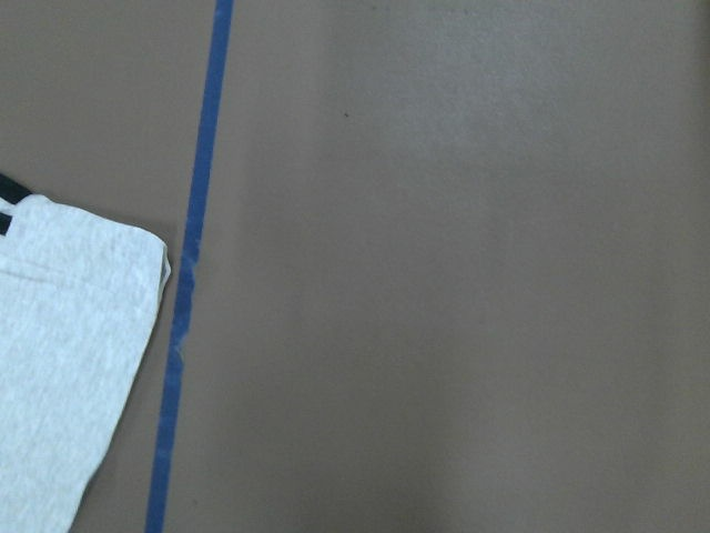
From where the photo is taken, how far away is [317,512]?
26.2 cm

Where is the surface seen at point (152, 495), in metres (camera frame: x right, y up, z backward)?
(-0.109, -0.123, -0.273)

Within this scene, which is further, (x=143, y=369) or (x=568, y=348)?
(x=143, y=369)

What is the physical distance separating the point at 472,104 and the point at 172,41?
0.172 m

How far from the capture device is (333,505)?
0.857ft

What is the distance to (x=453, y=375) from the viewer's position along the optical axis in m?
0.259

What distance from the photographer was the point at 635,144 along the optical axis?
258mm

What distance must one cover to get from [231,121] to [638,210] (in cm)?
21.8

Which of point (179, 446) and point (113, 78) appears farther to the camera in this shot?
point (113, 78)

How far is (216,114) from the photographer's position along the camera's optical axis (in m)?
0.284

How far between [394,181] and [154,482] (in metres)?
0.204

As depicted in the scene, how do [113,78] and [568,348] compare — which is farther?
[113,78]

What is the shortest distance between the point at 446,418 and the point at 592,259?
108 millimetres

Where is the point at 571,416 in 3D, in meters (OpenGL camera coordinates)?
(0.106, -0.075, -0.251)

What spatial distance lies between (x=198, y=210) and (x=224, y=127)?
48mm

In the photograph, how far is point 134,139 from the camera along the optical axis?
28.9cm

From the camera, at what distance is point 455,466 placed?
0.256 meters

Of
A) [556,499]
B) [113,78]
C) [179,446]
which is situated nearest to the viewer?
[556,499]

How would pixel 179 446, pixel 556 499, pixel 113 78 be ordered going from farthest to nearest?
1. pixel 113 78
2. pixel 179 446
3. pixel 556 499

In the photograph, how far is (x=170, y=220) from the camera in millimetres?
284

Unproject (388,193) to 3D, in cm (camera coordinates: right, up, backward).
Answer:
(1.7, 3.7, -27.0)

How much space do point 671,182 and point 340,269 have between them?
0.172 m

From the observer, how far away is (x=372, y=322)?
26.6 cm
